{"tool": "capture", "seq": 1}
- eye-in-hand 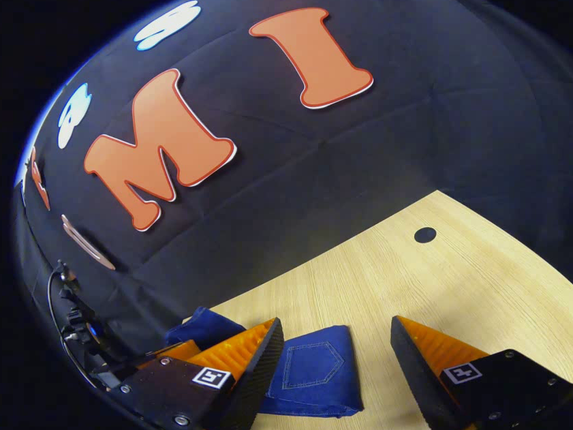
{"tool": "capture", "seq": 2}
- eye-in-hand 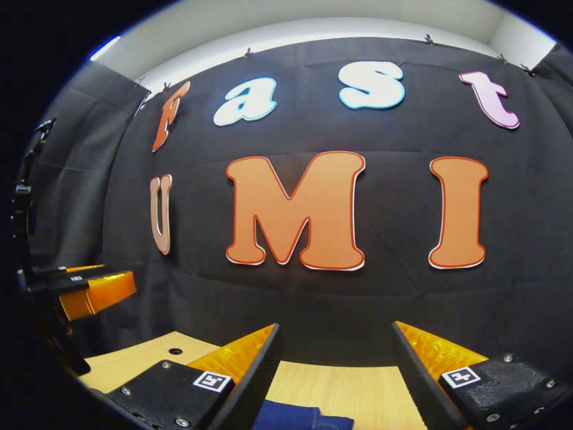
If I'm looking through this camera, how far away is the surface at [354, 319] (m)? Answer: 0.476 meters
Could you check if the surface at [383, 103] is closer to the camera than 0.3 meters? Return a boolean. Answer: false
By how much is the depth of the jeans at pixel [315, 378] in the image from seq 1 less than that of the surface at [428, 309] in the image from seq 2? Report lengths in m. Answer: 0.149 meters
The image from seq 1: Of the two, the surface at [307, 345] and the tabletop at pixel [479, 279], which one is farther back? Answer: the surface at [307, 345]
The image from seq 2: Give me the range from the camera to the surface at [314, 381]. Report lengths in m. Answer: 0.438 meters
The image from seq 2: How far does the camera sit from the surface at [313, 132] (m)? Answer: 0.528 meters
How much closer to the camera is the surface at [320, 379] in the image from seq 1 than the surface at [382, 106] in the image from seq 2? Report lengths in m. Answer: 0.220 meters
